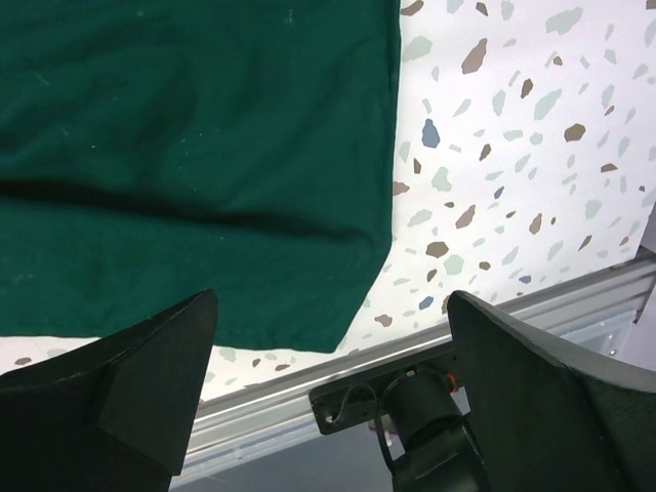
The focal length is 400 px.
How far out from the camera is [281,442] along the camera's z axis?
416 mm

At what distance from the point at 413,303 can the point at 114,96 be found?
0.894 feet

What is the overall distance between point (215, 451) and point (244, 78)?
34.9 cm

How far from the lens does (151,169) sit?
0.233 m

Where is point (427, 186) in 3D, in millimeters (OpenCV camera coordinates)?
(67, -49, 297)

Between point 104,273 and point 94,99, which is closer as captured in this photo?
point 94,99

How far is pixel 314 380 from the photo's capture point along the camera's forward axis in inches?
14.94

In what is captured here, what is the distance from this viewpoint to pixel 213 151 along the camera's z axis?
9.34 inches

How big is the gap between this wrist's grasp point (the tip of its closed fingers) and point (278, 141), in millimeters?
133

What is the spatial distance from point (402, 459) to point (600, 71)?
33.2cm

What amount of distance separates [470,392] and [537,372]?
0.045 meters

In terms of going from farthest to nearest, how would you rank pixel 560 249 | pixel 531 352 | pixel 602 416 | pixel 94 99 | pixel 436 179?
pixel 560 249 → pixel 436 179 → pixel 94 99 → pixel 531 352 → pixel 602 416

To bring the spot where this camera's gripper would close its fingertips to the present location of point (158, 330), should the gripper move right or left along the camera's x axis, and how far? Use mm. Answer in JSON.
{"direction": "left", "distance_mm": 44}

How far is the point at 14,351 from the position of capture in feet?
0.899

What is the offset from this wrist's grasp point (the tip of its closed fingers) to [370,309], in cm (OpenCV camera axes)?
(3.1, 3.1, 20.2)

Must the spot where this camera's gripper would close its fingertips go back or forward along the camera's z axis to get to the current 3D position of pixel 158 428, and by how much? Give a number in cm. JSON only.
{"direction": "back", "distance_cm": 4.9}

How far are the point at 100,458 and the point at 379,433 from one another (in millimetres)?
341

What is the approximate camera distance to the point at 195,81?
21.5 cm

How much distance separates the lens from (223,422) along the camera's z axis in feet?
1.239

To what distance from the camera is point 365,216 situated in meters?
0.293

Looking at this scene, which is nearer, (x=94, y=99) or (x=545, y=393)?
(x=545, y=393)

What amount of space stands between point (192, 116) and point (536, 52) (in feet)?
0.730

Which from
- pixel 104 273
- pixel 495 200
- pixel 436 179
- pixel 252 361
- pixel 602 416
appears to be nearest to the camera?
pixel 602 416

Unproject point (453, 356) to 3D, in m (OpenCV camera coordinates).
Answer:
(0.119, 0.105, 0.408)

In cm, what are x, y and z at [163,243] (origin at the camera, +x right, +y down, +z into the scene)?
(-11.1, -0.6, 25.9)

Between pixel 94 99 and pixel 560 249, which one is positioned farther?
pixel 560 249

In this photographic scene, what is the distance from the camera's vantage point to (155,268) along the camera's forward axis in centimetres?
26.7
